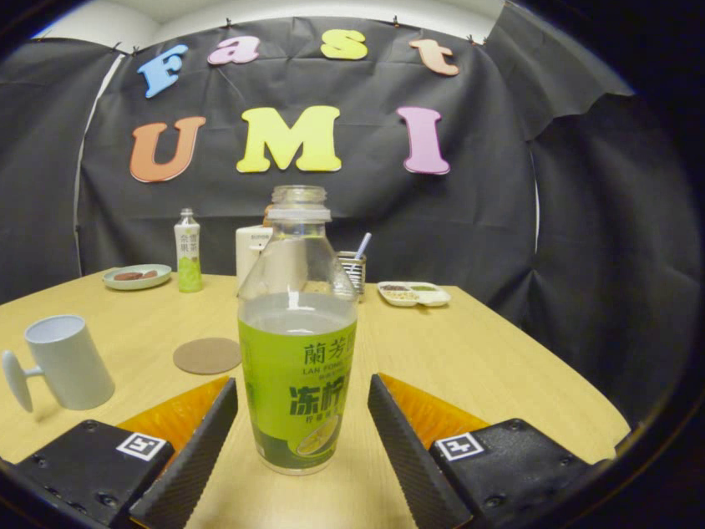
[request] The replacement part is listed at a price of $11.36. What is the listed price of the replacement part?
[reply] $11.36
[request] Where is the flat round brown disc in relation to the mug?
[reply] The flat round brown disc is on the table to the right of the mug.
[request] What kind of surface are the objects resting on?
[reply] They are resting on a light wood-coloured table.
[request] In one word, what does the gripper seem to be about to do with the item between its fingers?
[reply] Grasping
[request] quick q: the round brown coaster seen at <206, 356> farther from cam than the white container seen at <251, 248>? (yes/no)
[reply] No.
